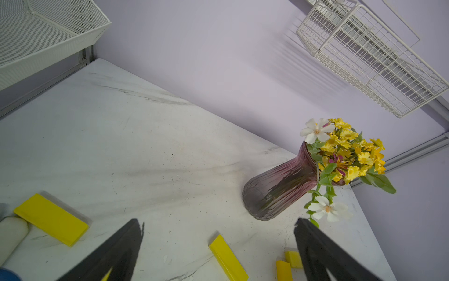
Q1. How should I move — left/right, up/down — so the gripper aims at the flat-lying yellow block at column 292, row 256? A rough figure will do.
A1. Right 0.18 m, down 0.33 m

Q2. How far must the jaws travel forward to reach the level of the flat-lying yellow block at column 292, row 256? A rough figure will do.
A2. About 0.16 m

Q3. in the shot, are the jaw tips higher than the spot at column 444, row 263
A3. Yes

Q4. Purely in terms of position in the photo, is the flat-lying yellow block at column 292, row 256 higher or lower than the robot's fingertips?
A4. Lower

